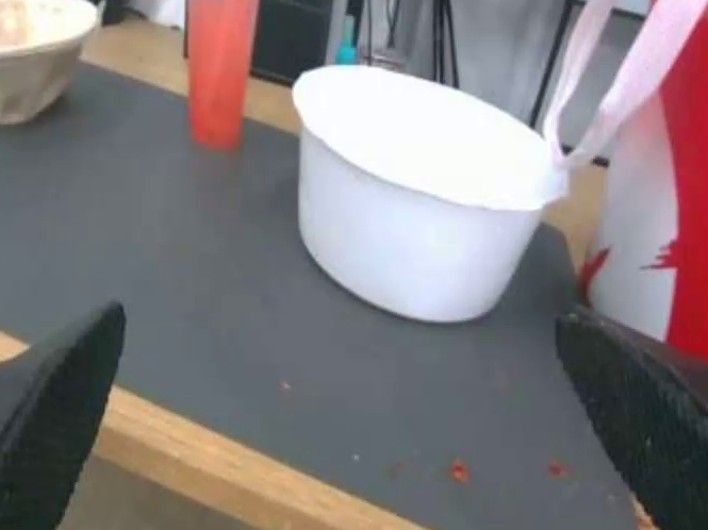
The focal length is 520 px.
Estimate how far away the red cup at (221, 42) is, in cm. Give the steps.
Actual size: about 6.5 cm
Opposite edges: (187, 42), (252, 43)
Size in the image = sqrt((252 - 187)^2 + (43 - 42)^2) = 65 px
Distance = focal length * actual size / size in the image = 520 * 6.5 / 65 = 52.0 cm
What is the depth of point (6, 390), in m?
0.084
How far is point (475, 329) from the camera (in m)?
0.407
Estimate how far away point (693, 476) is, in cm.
8.2
